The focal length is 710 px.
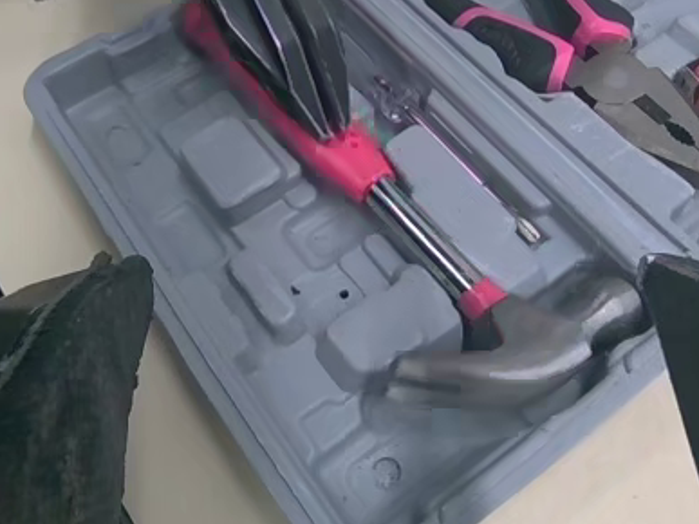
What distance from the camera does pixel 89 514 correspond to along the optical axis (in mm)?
73

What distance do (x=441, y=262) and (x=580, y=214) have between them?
0.04 m

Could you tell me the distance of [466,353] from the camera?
0.18 metres

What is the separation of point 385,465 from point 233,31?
0.418 ft

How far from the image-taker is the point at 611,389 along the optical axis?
0.17m

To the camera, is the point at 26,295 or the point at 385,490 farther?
the point at 385,490

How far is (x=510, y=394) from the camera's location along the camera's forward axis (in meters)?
0.17

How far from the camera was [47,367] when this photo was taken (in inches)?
2.57

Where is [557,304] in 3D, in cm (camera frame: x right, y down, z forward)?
(5.5, 1.1, 19.1)

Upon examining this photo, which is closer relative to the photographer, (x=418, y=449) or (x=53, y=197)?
(x=418, y=449)

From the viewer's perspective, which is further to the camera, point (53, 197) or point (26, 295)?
point (53, 197)

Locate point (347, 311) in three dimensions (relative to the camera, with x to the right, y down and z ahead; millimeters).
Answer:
(-1, 13, 188)

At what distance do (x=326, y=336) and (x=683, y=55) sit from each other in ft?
0.51

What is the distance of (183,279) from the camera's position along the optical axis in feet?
0.66

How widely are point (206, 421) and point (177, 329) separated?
0.03 metres

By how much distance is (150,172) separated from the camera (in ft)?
0.72

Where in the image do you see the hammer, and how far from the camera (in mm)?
[465, 277], 192 mm

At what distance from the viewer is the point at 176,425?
200mm
